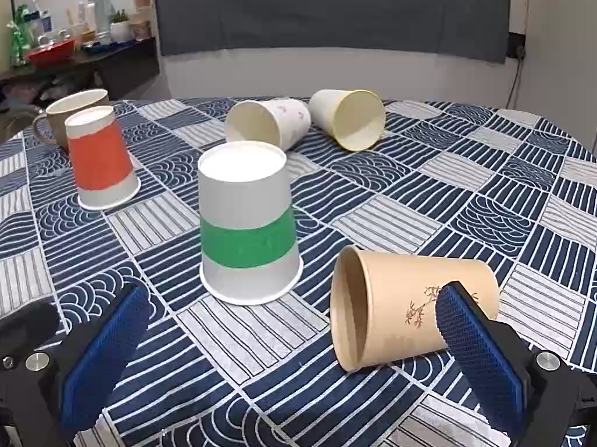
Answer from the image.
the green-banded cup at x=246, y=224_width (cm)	5.9
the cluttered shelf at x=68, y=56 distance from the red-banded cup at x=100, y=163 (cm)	89.3
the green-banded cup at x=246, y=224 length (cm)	10.9
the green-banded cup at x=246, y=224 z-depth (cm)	20.4
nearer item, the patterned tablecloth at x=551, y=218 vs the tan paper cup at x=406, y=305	tan paper cup
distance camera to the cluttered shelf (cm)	92.9
